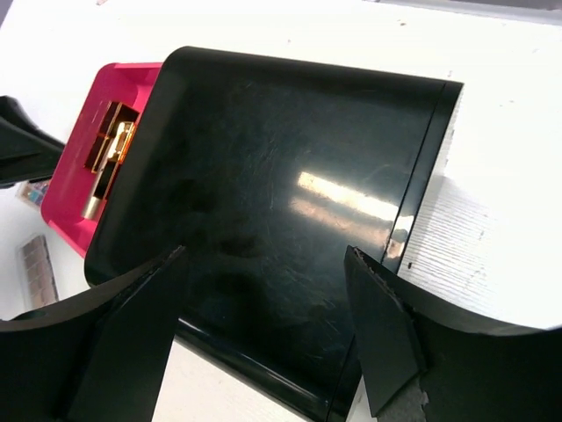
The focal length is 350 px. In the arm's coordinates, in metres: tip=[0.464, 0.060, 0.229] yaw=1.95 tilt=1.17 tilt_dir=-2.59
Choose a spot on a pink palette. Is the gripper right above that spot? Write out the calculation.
Pink palette: at (127, 83)
Where the gripper would land: (287, 261)
Gap right in the image ~ -0.193 m
Gap up in the image ~ 0.189 m
Image right, in the arm's axes = (cos(yaw), sin(yaw)) = (cos(1.95), sin(1.95)) = (-0.370, 0.929)
Image up, in the arm's axes = (-sin(yaw), cos(yaw)) = (-0.929, -0.370)
Move = gap right * image right + gap up * image up = -0.193 * (-0.370, 0.929) + 0.189 * (-0.929, -0.370) = (-0.104, -0.249) m
Goal = tip + move = (0.464, 0.060) + (-0.104, -0.249) = (0.360, -0.189) m
Length of the move = sqrt((-0.104)**2 + (-0.249)**2) = 0.270 m
Lined up (within 0.02 m)? 0.270 >= 0.02, so no
